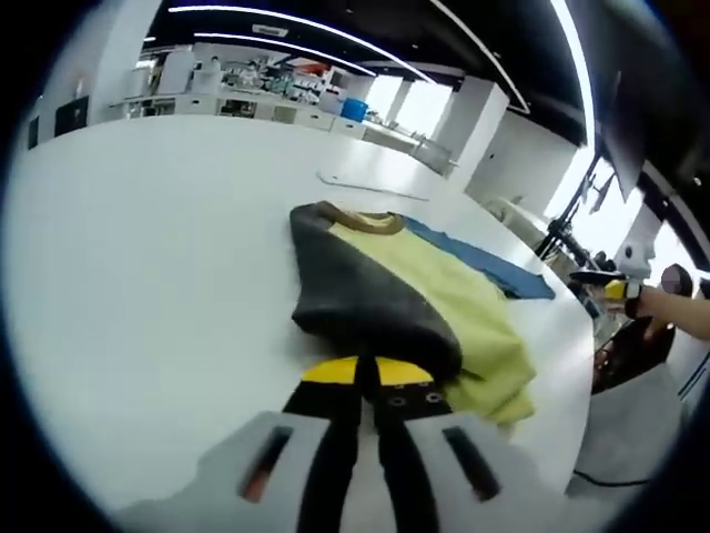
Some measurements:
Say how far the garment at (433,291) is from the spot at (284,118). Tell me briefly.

My estimate is 2.39 meters.

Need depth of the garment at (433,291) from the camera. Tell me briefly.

It's roughly 0.24 meters from the lens.

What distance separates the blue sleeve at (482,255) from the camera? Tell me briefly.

0.41 meters from the camera.

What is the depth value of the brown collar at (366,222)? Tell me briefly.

0.31 meters or so.

